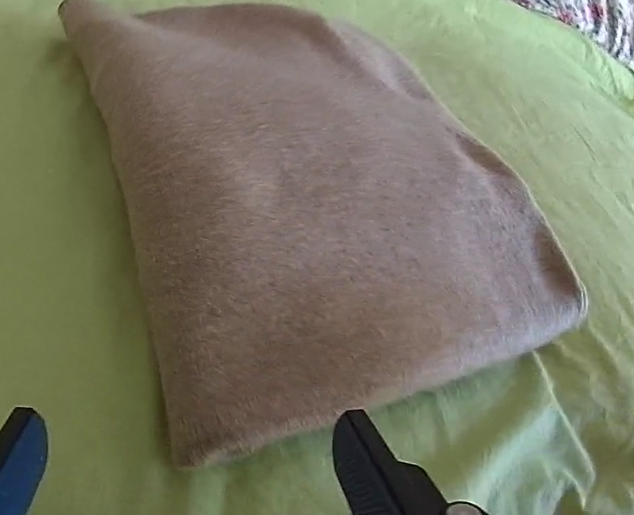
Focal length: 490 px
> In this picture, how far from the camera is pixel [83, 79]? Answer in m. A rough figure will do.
Roughly 0.29 m.
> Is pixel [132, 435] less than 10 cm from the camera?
No.
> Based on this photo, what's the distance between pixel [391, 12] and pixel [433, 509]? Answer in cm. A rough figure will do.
Roughly 60 cm.
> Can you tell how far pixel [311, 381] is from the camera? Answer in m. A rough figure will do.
Roughly 0.17 m.
